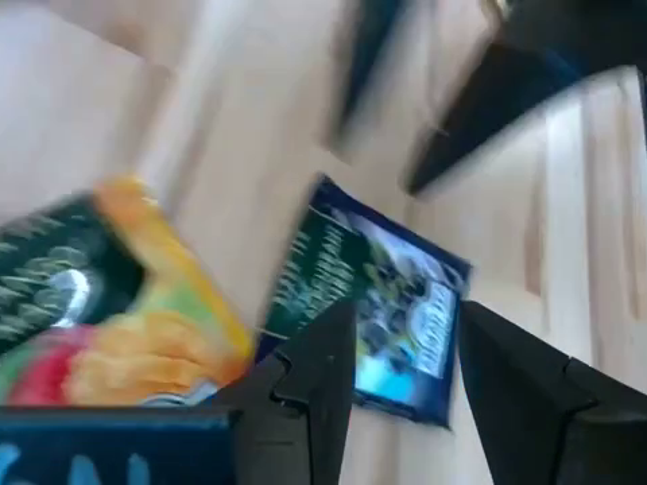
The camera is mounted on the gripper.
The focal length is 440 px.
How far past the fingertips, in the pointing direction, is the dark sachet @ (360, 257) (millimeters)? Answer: It's 39 millimeters.
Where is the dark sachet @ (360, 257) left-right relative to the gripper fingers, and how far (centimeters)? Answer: Around 1.5 centimeters to the left.
